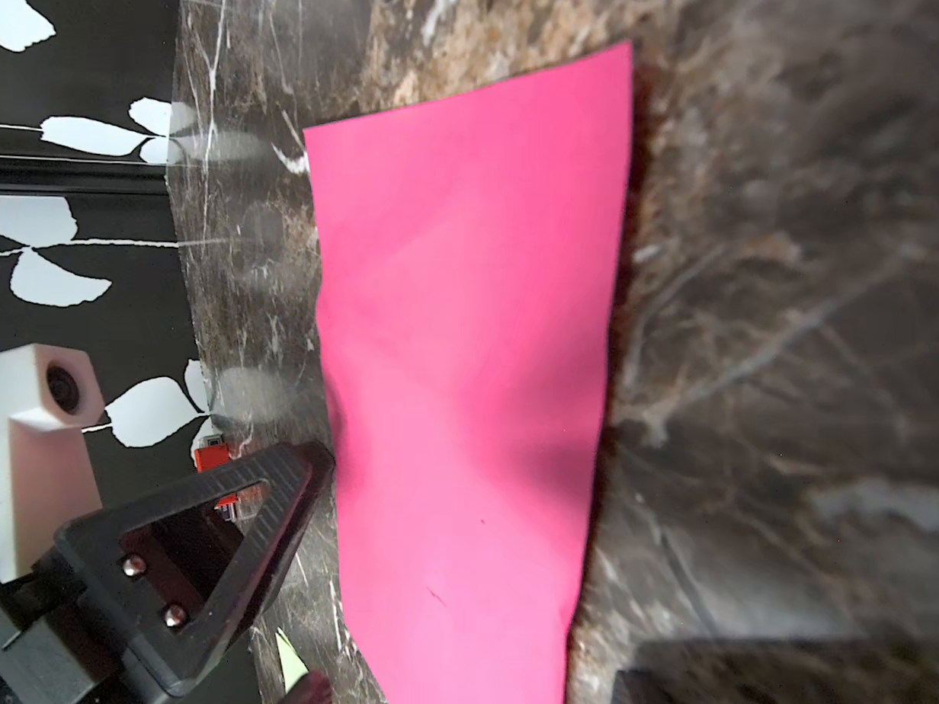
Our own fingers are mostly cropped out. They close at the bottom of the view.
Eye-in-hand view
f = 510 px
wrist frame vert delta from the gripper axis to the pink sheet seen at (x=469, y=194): up 2.9 inches
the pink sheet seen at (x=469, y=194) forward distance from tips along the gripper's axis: 2.3 inches
